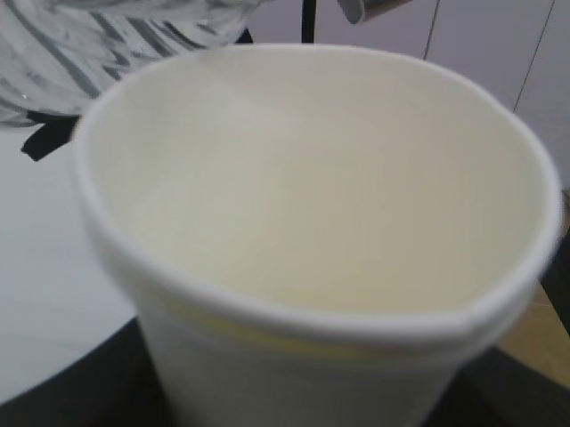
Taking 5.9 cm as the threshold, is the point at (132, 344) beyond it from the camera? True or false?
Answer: True
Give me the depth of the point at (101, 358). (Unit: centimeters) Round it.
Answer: 7 cm
